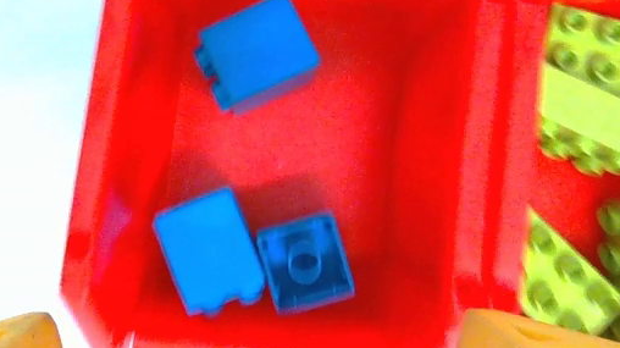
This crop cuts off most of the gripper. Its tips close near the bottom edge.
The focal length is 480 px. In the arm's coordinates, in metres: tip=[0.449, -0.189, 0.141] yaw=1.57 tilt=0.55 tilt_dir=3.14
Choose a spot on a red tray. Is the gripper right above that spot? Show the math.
Red tray: at (408, 139)
Where the gripper would land: (257, 273)
Offset right in the image ≈ 0.061 m
Offset up in the image ≈ 0.051 m
Image right, in the arm's axes = (cos(yaw), sin(yaw)) = (cos(1.57), sin(1.57)) = (0.001, 1.000)
Image up, in the arm's axes = (-sin(yaw), cos(yaw)) = (-1.000, 0.001)
Move = offset right × image right + offset up × image up = 0.061 × (0.001, 1.000) + 0.051 × (-1.000, 0.001) = (-0.051, 0.061) m
Goal = tip + move = (0.449, -0.189) + (-0.051, 0.061) = (0.398, -0.128) m
Distance to move = √((-0.051)² + 0.061²) = 0.080 m
Lined up (within 0.02 m)? 0.080 ≥ 0.02, so no
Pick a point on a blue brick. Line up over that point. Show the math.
Blue brick: at (302, 250)
Where the gripper would land: (257, 273)
Offset right in the image ≈ 0.018 m
Offset up in the image ≈ 0.008 m
Image right, in the arm's axes = (cos(yaw), sin(yaw)) = (cos(1.57), sin(1.57)) = (0.001, 1.000)
Image up, in the arm's axes = (-sin(yaw), cos(yaw)) = (-1.000, 0.001)
Move = offset right × image right + offset up × image up = 0.018 × (0.001, 1.000) + 0.008 × (-1.000, 0.001) = (-0.008, 0.018) m
Goal = tip + move = (0.449, -0.189) + (-0.008, 0.018) = (0.441, -0.171) m
Distance to move = √((-0.008)² + 0.018²) = 0.01970 m
Lined up before moving (within 0.02 m)? 0.01970 < 0.02, so yes
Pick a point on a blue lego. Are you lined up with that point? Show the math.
Blue lego: at (204, 238)
Where the gripper would land: (257, 273)
Offset right in the image ≈ -0.020 m
Offset up in the image ≈ 0.014 m
Image right, in the arm's axes = (cos(yaw), sin(yaw)) = (cos(1.57), sin(1.57)) = (0.001, 1.000)
Image up, in the arm's axes = (-sin(yaw), cos(yaw)) = (-1.000, 0.001)
Move = offset right × image right + offset up × image up = -0.020 × (0.001, 1.000) + 0.014 × (-1.000, 0.001) = (-0.014, -0.020) m
Goal = tip + move = (0.449, -0.189) + (-0.014, -0.020) = (0.435, -0.209) m
Distance to move = √((-0.014)² + (-0.020)²) = 0.024 m
Lined up (within 0.02 m)? 0.024 ≥ 0.02, so no
